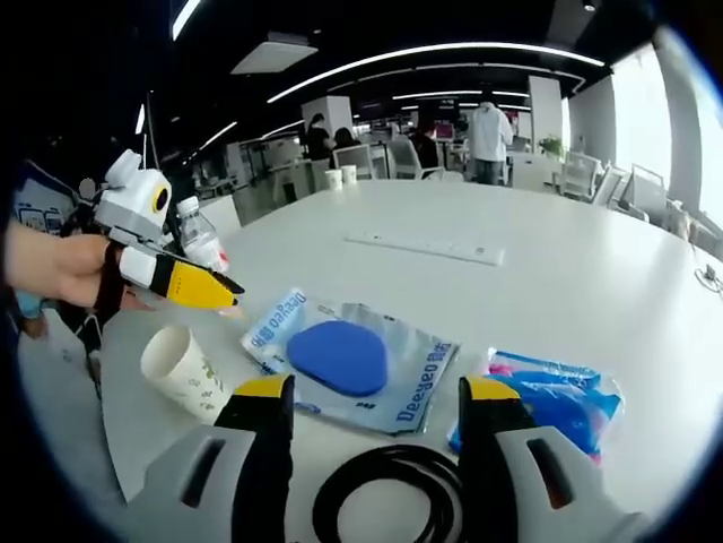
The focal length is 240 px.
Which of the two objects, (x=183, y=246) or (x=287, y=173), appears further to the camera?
(x=287, y=173)

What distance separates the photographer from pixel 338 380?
19.4cm

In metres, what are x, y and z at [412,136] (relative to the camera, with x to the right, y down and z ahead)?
(0.450, -1.587, 2.379)

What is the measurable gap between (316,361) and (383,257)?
22.6cm

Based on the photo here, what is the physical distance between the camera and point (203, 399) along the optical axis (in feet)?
0.50

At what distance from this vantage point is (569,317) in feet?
0.70

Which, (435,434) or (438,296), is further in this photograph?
(438,296)

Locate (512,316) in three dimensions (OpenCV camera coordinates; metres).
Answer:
(0.160, 0.048, 0.240)

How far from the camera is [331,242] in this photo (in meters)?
0.48

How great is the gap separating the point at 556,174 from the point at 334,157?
2.72 meters

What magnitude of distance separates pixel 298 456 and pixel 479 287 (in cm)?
28.0

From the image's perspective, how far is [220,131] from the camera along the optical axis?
3.90 m

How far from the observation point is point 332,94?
457.2 cm

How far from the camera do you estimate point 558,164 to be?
200.6cm

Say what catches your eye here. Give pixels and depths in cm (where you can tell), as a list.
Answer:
- black cable coil (390,491)
- blue pouch (548,408): 12.1 cm
- blue-pad packet (420,390): 16.8 cm

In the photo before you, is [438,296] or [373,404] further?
[438,296]

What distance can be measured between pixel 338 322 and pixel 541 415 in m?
0.22

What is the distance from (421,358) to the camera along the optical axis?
8.02 inches
